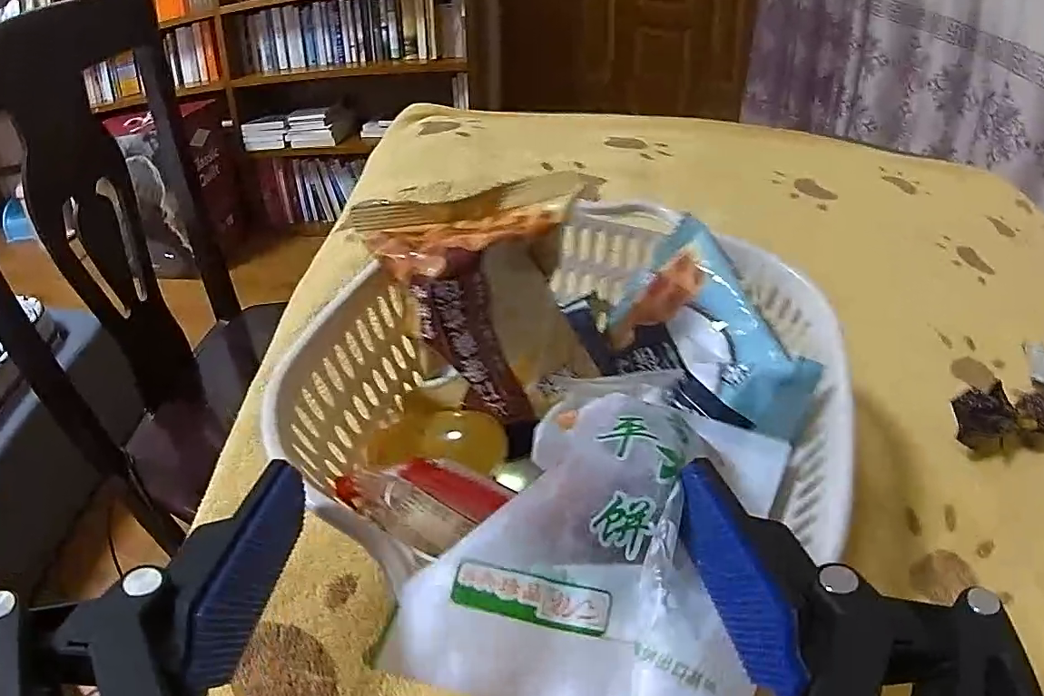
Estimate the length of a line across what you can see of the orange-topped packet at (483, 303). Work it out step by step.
True span ≈ 7.3 cm
Endpoints: (467, 197), (501, 421)
Span in pixels = √((501 - 467)² + (421 - 197)²) = 227 px
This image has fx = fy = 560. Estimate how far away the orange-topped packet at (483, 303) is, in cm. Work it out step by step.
Depth = focal length × true span / span in pixels = 560 × 7.3 / 227 = 18.0 cm
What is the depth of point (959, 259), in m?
0.342
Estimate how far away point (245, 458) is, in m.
0.199
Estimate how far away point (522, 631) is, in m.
0.098
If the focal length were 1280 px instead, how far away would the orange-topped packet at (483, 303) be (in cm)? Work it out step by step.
Depth = focal length × true span / span in pixels = 1280 × 7.3 / 227 = 41.2 cm
